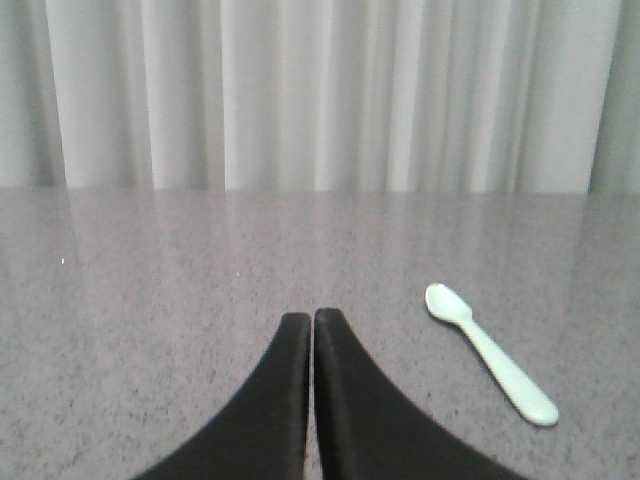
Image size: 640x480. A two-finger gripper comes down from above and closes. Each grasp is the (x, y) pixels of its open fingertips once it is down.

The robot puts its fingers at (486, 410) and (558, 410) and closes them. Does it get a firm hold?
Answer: No

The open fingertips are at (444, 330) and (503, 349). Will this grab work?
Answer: No

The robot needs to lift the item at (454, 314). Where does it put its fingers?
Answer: [[455, 349], [502, 345]]

